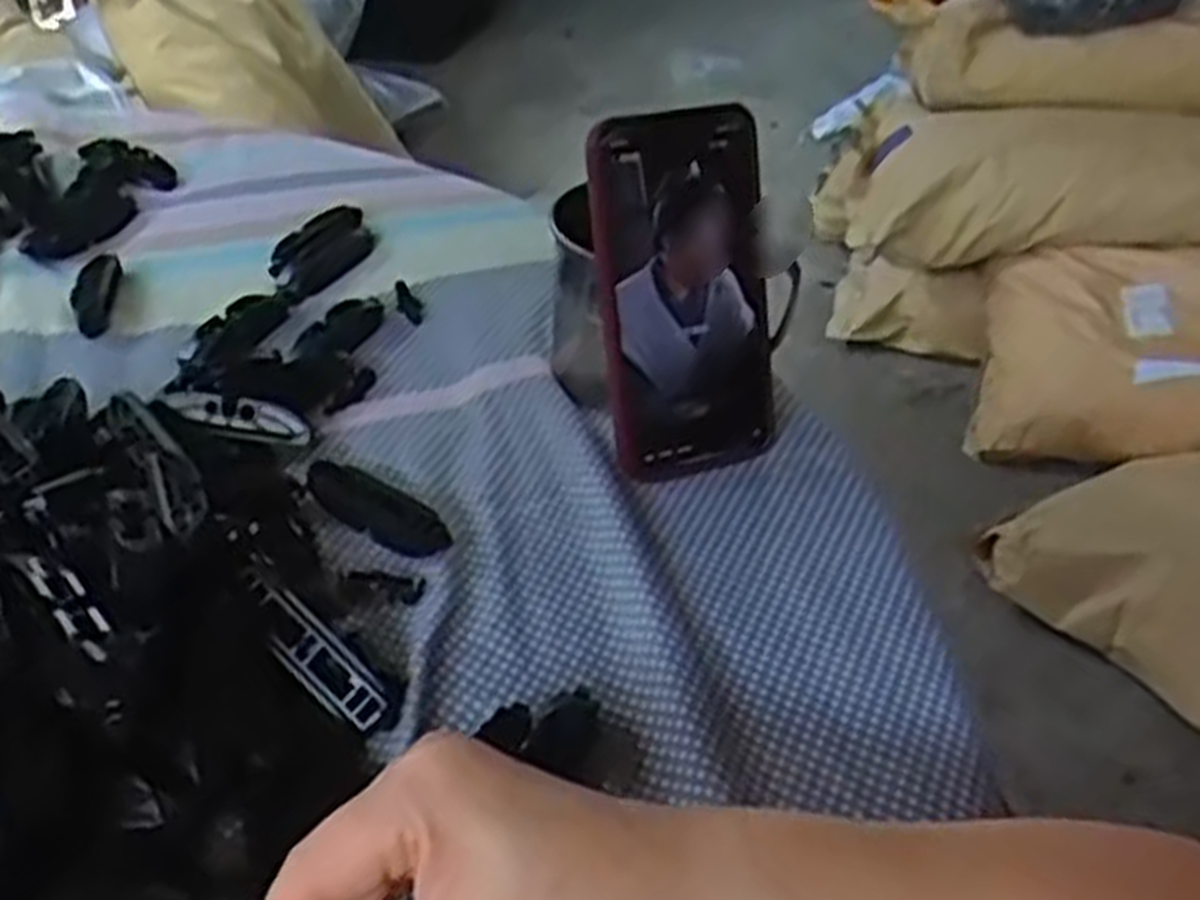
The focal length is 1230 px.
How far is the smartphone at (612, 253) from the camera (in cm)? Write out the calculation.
Opposite edges: (667, 110), (698, 471)
Physical size across the line of sight ≈ 15.9 cm
Apparent size = √((698 - 667)² + (471 - 110)²) = 362 px
Distance = focal length × physical size / apparent size = 1230 × 15.9 / 362 = 54.0 cm
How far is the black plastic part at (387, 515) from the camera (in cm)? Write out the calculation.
Opposite edges: (307, 469), (449, 548)
Physical size across the line of sight ≈ 6.9 cm
Apparent size = √((449 - 307)² + (548 - 469)²) = 162 px
Distance = focal length × physical size / apparent size = 1230 × 6.9 / 162 = 52.4 cm
